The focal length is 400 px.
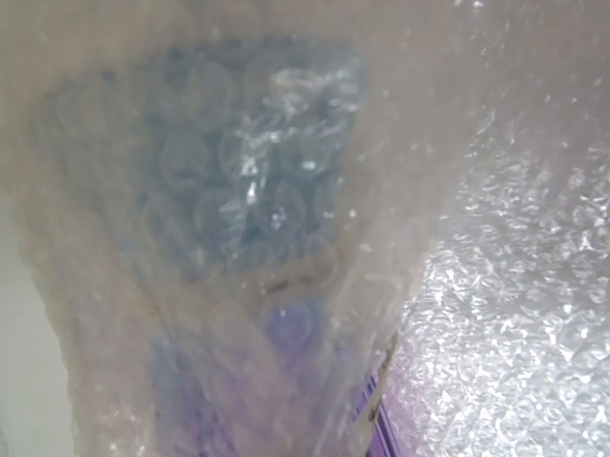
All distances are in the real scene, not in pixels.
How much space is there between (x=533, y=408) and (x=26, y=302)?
250mm

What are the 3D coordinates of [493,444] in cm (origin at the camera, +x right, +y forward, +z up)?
(8.6, 18.0, -9.3)

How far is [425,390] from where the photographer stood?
0.181 meters

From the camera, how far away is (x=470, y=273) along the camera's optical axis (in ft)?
0.566

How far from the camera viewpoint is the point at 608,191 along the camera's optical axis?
163mm

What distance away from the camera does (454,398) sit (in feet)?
0.590

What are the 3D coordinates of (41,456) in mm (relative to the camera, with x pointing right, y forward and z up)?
(-153, 208, -124)

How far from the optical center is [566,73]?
0.524 ft

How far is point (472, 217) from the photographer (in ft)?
0.557

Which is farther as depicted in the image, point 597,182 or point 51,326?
point 51,326

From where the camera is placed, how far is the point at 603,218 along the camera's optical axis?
0.164 meters

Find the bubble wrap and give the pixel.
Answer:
(263, 349)

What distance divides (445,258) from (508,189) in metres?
0.034

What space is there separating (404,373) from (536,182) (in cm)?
9.2

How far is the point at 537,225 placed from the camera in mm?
167

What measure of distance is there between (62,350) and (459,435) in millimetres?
202

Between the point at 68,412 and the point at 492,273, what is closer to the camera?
the point at 492,273
